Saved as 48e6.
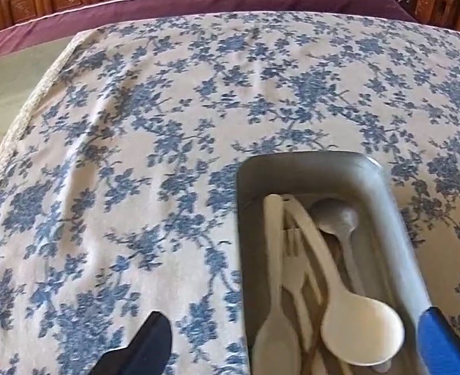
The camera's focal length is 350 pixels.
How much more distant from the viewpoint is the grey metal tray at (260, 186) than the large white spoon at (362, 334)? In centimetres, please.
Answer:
9.1 centimeters.
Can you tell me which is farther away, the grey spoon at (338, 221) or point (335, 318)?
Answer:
The grey spoon at (338, 221).
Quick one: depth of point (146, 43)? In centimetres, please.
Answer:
56.1 centimeters.
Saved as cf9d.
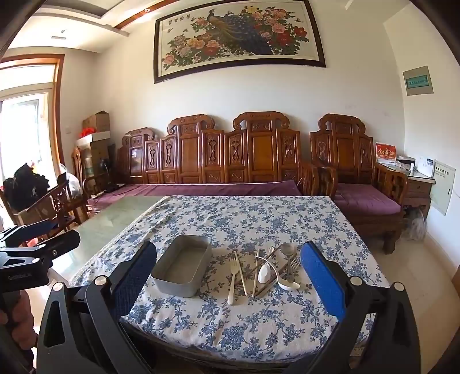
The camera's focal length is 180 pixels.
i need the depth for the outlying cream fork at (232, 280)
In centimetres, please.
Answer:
42.5 centimeters.
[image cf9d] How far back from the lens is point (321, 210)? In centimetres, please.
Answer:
75.1 centimeters.
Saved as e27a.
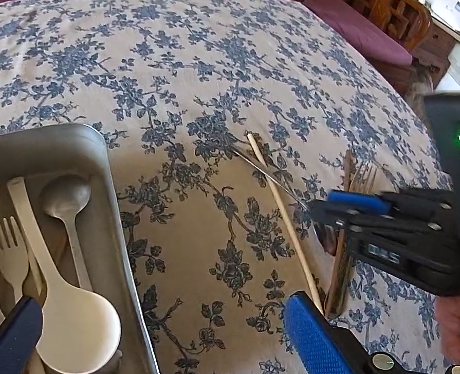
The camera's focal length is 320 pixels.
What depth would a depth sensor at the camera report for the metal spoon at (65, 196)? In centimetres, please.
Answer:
22.5 centimeters.
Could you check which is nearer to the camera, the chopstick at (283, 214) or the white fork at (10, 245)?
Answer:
The white fork.
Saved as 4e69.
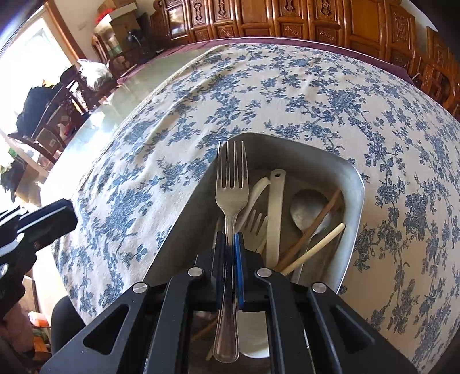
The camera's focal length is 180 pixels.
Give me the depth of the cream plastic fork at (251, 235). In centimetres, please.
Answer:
14.7 centimeters.
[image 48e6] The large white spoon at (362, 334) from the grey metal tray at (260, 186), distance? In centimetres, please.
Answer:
15.0 centimeters.
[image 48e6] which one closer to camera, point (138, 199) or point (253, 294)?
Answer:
Point (253, 294).
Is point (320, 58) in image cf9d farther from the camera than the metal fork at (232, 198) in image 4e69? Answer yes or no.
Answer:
Yes.
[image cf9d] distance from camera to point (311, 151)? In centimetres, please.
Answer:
145.5 centimeters.
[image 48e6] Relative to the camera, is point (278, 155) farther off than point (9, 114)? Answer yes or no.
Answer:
No.
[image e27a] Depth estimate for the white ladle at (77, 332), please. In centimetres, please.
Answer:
15.7 centimeters.
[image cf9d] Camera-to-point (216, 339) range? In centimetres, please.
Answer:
26.8 centimeters.
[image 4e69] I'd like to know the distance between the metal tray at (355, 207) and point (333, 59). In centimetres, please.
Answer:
45.0 centimeters.
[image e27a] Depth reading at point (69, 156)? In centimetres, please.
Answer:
22.9 centimeters.
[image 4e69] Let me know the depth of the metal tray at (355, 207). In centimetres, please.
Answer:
10.9 centimeters.
